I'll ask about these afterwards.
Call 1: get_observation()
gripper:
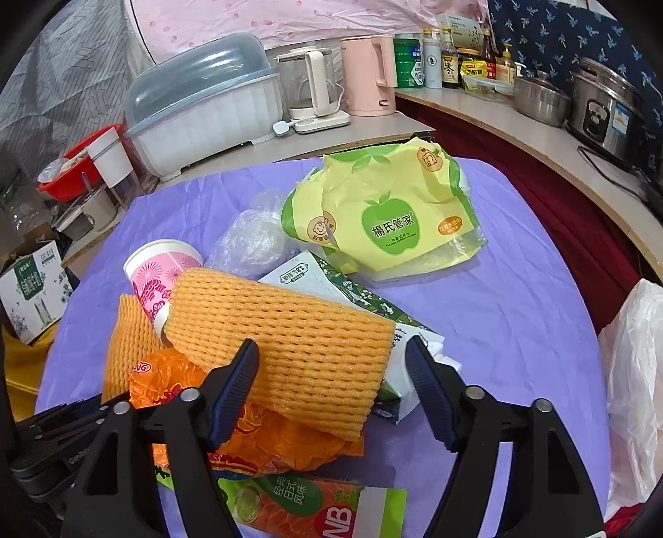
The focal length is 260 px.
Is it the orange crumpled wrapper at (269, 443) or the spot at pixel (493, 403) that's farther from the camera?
orange crumpled wrapper at (269, 443)
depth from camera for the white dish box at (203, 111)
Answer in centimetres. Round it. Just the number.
42
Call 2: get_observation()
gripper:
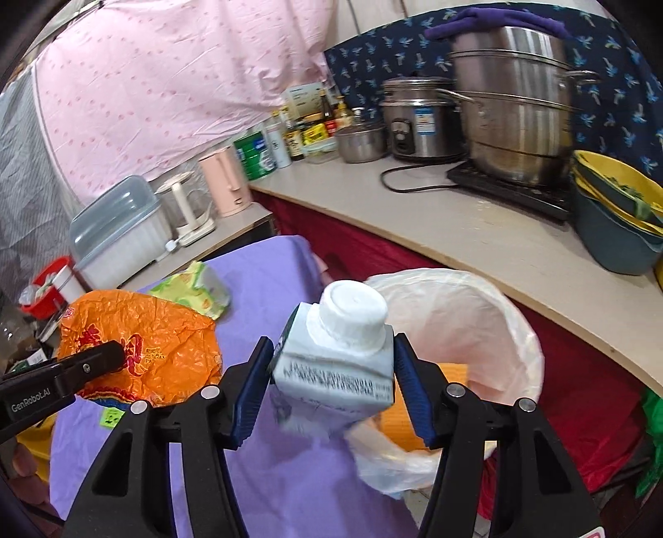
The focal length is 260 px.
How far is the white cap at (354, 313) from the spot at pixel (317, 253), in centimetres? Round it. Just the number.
86
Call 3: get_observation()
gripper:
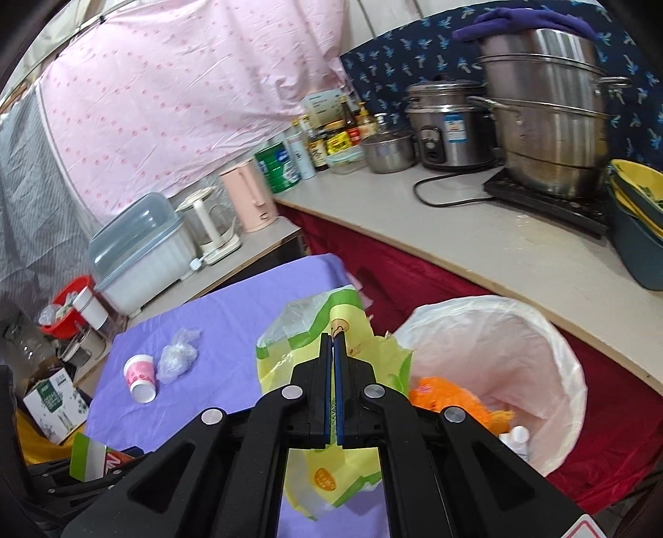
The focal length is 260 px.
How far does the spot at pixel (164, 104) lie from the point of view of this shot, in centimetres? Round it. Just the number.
63
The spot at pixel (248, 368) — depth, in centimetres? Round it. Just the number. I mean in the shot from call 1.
10
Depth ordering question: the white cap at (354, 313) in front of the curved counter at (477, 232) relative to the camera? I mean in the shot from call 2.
Yep.
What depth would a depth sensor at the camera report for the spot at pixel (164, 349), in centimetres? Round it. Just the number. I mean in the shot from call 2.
14
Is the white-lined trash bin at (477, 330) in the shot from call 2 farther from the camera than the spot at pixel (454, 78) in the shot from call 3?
Nope.
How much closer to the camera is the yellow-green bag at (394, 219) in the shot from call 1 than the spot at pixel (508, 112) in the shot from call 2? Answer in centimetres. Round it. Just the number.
11
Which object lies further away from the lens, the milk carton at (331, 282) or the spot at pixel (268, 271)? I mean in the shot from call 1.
spot at pixel (268, 271)
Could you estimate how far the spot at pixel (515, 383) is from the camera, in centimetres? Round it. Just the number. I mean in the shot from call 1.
14
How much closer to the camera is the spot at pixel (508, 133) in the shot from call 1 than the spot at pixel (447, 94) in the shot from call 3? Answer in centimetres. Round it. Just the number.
13
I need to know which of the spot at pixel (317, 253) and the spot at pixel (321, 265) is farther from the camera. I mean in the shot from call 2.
spot at pixel (317, 253)
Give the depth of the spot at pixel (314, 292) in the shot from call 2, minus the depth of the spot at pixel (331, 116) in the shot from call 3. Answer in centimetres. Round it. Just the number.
-55
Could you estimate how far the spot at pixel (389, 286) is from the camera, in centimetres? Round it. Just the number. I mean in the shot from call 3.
75
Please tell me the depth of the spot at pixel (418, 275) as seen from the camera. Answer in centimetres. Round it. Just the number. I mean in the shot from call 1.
21
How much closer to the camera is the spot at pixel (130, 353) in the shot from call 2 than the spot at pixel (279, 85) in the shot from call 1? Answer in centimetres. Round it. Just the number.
34
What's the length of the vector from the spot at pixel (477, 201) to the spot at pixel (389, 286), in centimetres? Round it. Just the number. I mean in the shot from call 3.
36
